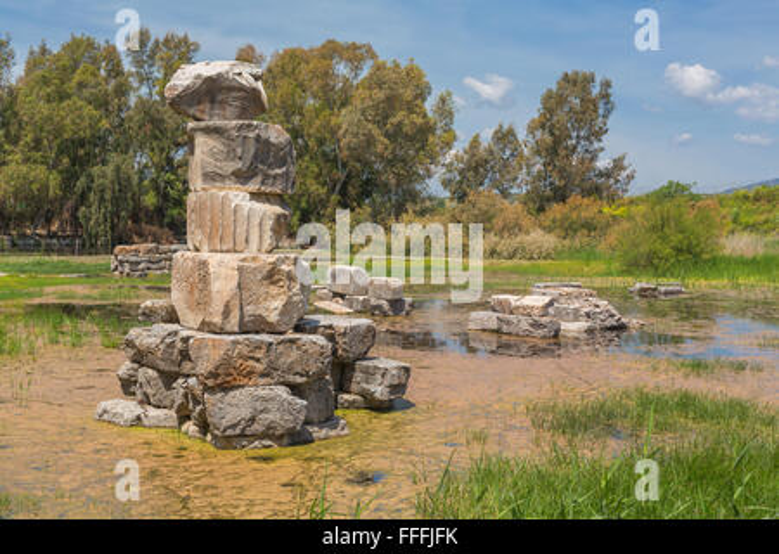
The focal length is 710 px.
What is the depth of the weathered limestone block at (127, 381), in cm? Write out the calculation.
Opposite edges: (129, 361), (124, 395)
True size ≈ 35.2 cm
Apparent size = sqrt((129 - 124)^2 + (395 - 361)^2) = 34 px
Distance from the camera = focal length * true size / apparent size = 710 * 35.2 / 34 = 735.1 cm
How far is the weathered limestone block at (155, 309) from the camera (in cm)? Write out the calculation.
Opposite edges: (137, 311), (175, 311)
True size ≈ 38.1 cm
Apparent size = 175 - 137 = 38 px
Distance from the camera = focal length * true size / apparent size = 710 * 38.1 / 38 = 711.9 cm
